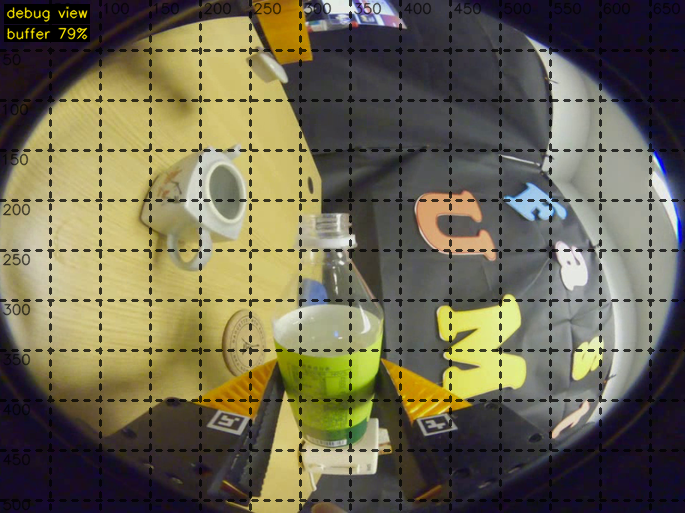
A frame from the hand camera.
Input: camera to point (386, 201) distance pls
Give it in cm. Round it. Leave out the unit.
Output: 77
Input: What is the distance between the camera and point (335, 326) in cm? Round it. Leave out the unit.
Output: 10
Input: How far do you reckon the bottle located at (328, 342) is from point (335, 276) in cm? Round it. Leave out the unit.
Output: 3
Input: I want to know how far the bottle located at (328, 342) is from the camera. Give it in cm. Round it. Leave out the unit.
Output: 9
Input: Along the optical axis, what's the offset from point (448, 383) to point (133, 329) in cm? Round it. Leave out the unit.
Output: -36
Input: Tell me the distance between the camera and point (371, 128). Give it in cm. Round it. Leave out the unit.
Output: 81
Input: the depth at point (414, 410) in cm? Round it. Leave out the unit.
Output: 7
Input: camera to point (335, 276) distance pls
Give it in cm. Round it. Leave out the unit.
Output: 11
